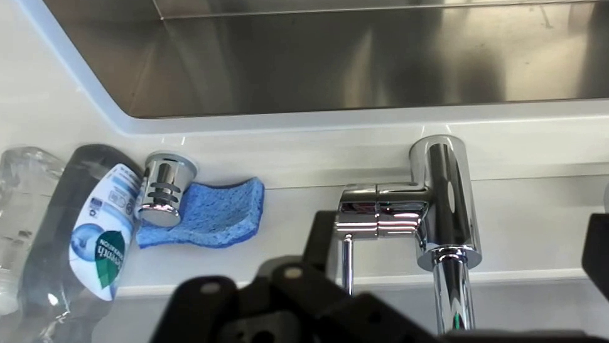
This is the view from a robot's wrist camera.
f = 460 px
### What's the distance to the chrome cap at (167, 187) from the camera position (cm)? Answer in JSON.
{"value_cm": 40.2}

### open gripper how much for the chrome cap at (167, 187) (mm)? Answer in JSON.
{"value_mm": 35}

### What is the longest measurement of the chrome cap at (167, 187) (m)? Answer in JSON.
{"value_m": 0.065}

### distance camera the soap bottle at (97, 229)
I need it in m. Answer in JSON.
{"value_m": 0.369}

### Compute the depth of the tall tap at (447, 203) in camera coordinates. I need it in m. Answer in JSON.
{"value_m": 0.376}

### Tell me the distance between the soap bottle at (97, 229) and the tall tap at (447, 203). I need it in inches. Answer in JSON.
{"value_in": 11.1}

